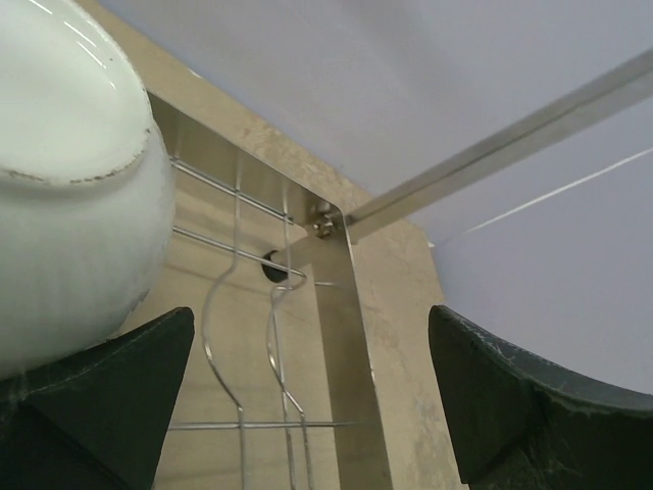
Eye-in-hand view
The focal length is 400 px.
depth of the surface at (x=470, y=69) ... 14.2 inches
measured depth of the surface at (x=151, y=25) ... 11.1 inches
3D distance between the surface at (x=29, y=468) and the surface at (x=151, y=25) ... 11.9 inches
